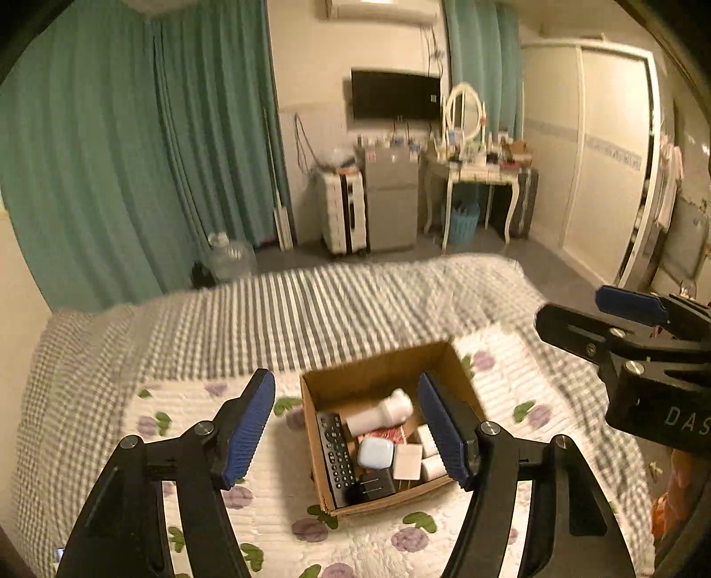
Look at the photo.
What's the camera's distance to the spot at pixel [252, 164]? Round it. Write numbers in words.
one hundred eighty-two centimetres
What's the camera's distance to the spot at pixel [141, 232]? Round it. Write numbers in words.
one hundred sixteen centimetres
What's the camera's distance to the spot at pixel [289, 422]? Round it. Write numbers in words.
thirty-nine centimetres
